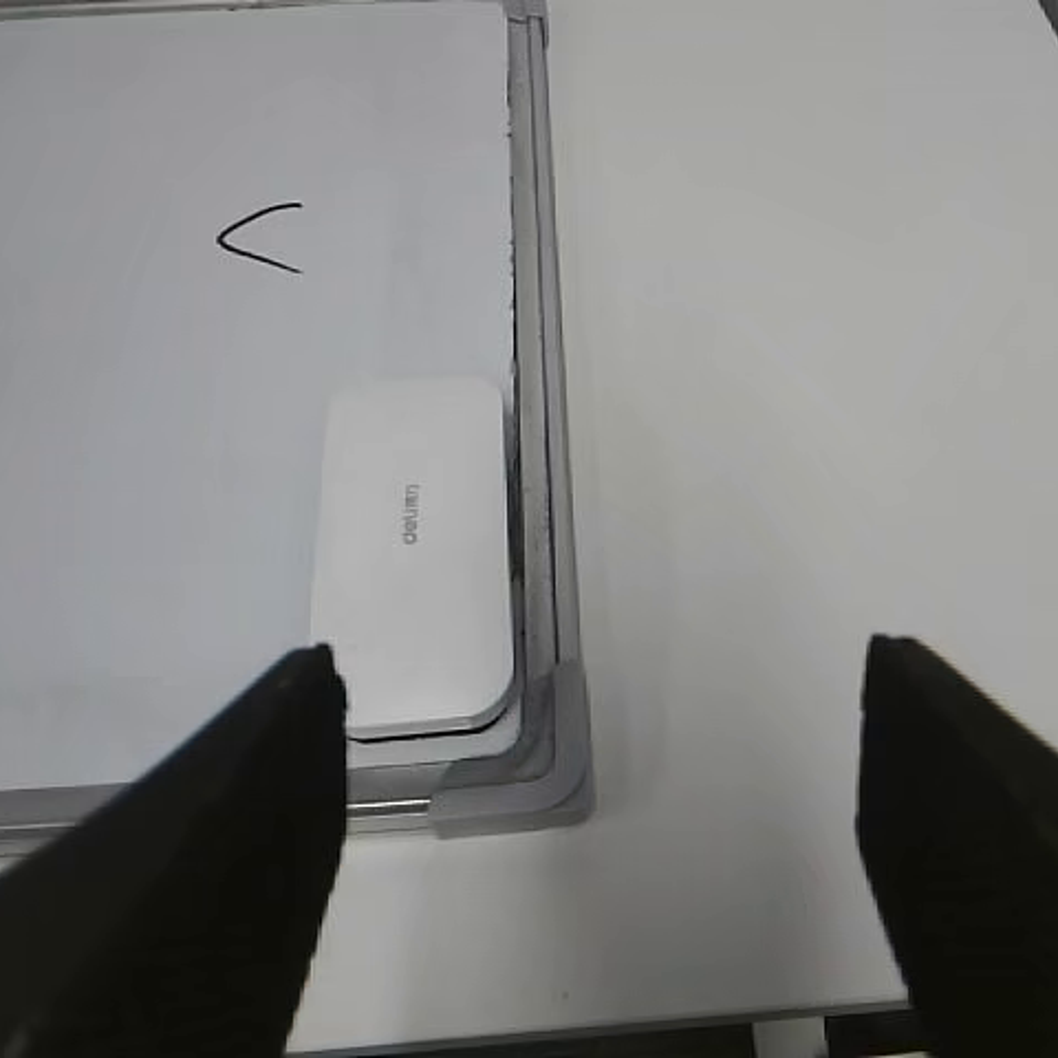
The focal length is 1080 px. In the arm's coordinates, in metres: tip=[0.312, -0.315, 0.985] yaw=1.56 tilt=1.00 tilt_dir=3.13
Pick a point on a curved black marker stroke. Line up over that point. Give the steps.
Curved black marker stroke: pixel (278, 208)
Where the gripper would land: (587, 1002)
Error right in the picture ≈ -0.135 m
Error up in the picture ≈ 0.325 m
Picture right, in the arm's axes = (cos(yaw), sin(yaw)) = (cos(1.56), sin(1.56)) = (0.011, 1.000)
Picture up, in the arm's axes = (-sin(yaw), cos(yaw)) = (-1.000, 0.011)
Move = error right × picture right + error up × picture up = -0.135 × (0.011, 1.000) + 0.325 × (-1.000, 0.011) = (-0.326, -0.131) m
New position = tip + move = (0.312, -0.315) + (-0.326, -0.131) = (-0.014, -0.446) m
Distance to move = √((-0.326)² + (-0.131)²) = 0.351 m
Lined up before moving (within 0.02 m)? 0.351 ≥ 0.02, so no
